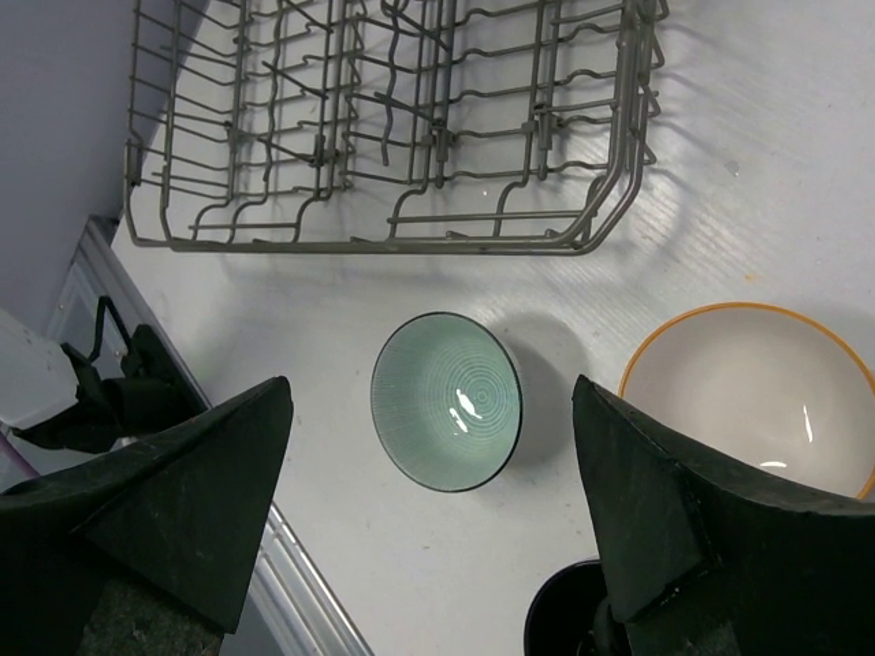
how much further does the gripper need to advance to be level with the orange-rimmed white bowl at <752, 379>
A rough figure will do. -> 85 mm
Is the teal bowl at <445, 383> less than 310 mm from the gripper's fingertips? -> yes
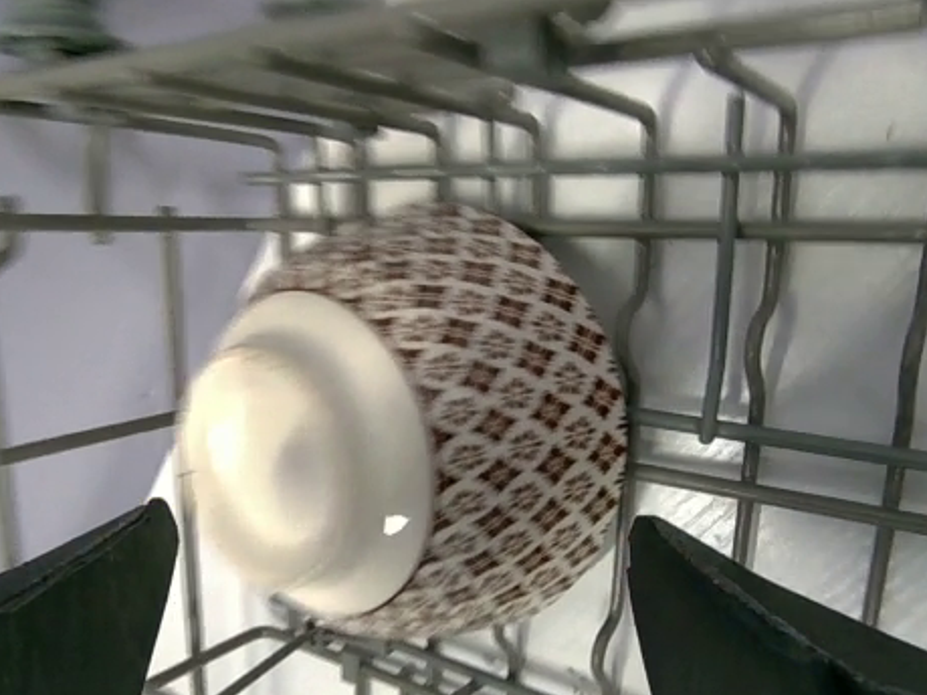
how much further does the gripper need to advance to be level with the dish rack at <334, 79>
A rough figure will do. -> 51 mm
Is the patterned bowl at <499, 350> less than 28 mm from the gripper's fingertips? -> no
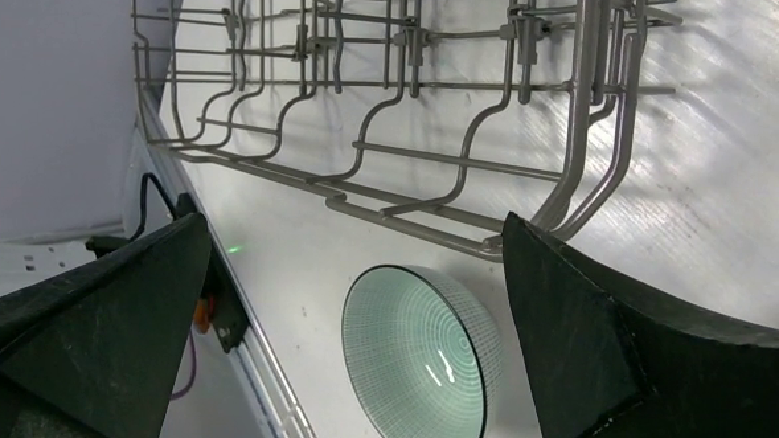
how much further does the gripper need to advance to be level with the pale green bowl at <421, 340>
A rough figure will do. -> 46 mm
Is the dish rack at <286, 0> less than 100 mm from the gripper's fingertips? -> no
